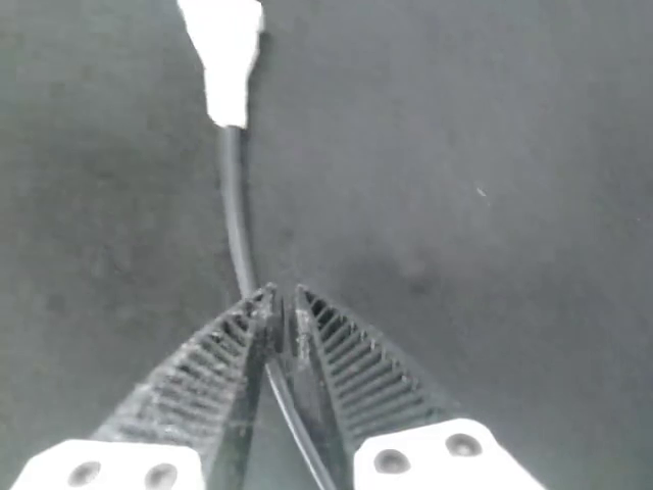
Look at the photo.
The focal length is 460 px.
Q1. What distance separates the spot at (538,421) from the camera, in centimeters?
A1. 15.1 cm

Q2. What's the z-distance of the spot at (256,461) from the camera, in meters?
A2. 0.151 m

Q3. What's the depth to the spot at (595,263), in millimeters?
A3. 153 mm

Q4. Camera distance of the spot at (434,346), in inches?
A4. 6.0 in

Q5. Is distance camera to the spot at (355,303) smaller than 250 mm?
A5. yes

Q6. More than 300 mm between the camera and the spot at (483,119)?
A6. no

